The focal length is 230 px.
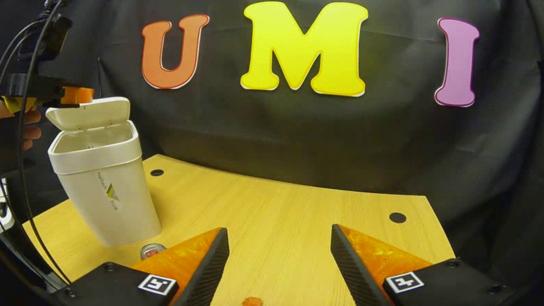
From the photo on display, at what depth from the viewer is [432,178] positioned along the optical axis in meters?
0.578

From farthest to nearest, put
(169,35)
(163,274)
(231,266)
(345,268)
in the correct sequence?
(169,35) → (231,266) → (345,268) → (163,274)

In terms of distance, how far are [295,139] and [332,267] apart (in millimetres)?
419

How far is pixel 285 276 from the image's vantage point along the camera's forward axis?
1.257 feet

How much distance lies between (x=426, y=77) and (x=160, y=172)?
0.953m

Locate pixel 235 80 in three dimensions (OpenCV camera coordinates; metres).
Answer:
(-0.116, -0.250, 0.638)

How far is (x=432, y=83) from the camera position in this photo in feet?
1.535

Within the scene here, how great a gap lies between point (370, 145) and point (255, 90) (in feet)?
1.268

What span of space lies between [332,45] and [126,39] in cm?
88.5

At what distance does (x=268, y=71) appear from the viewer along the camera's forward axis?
1.960ft

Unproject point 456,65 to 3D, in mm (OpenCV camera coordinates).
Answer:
(535, -269, 416)

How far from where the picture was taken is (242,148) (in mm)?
724

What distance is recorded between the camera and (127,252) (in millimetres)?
383

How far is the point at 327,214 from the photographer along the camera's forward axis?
0.576 metres

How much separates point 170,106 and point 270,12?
0.512m

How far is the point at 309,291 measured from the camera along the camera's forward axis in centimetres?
34.2

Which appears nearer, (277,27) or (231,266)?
(231,266)

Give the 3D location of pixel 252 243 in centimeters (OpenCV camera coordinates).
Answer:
(-4.7, 24.0, 47.5)

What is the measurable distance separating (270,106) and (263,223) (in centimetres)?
37.4

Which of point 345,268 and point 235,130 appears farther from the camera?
point 235,130

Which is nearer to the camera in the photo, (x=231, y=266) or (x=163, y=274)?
(x=163, y=274)

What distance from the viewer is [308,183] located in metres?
0.727

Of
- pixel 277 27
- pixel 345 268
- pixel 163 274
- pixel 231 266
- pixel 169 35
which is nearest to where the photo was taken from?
pixel 163 274
